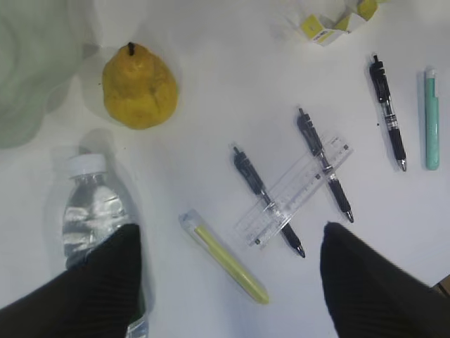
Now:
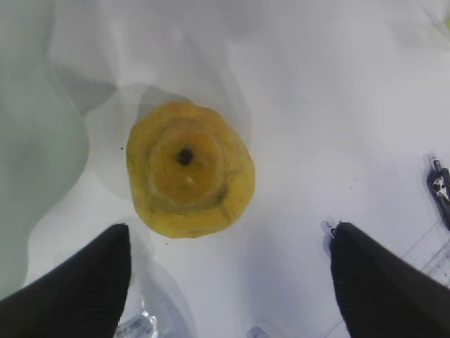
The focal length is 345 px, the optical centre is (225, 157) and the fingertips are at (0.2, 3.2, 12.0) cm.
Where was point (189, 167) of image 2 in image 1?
[133, 56]
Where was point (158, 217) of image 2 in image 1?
[118, 102]
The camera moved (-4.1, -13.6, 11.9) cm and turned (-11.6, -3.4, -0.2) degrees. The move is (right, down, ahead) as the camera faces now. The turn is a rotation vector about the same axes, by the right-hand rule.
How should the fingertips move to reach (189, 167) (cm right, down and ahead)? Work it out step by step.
Match in image 1: (133, 56)
Lens distortion: small
With the camera's turn undone = (133, 56) rotated by (11.6, 3.4, 0.2) degrees = (148, -24)
Shift in y = -24 - 167 = -191 px
Pixels from centre = -24 - 157 = -181 px
Depth = (focal length · move down - pixels from centre · move ahead) / shift = (345 · (-13.6) - (-181) · 11.9) / (-191) = (-4692 - (-2153.9)) / (-191) = -2538.1 / (-191) = 13.3 cm
Right of the camera = (x - centre x) · depth / focal length = (189 - 225) · 13.3 / 345 = -1.4 cm
Down from the camera = (y - centre y) · depth / focal length = (167 - 157) · 13.3 / 345 = 0.4 cm
From the fingertips = (right, down, depth) - fingertips = (-1.4, 0.4, 13.3) - (0.2, 3.2, 12.0) = (-1.6, -2.8, 1.3) cm
Would closing now pinch that exact spot? no
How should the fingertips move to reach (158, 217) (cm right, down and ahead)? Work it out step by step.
Match in image 1: (118, 102)
Lens distortion: small
With the camera's turn undone = (118, 102) rotated by (11.6, 3.4, 0.2) degrees = (135, 28)
Shift in y = 28 - 217 = -189 px
Pixels from centre = 28 - 157 = -129 px
Depth = (focal length · move down - pixels from centre · move ahead) / shift = (345 · (-13.6) - (-129) · 11.9) / (-189) = (-4692 - (-1535.1)) / (-189) = -3156.9 / (-189) = 16.7 cm
Right of the camera = (x - centre x) · depth / focal length = (158 - 225) · 16.7 / 345 = -3.2 cm
Down from the camera = (y - centre y) · depth / focal length = (217 - 157) · 16.7 / 345 = 2.9 cm
From the fingertips = (right, down, depth) - fingertips = (-3.2, 2.9, 16.7) - (0.2, 3.2, 12.0) = (-3.4, -0.3, 4.7) cm
Would closing now pinch that exact spot? no
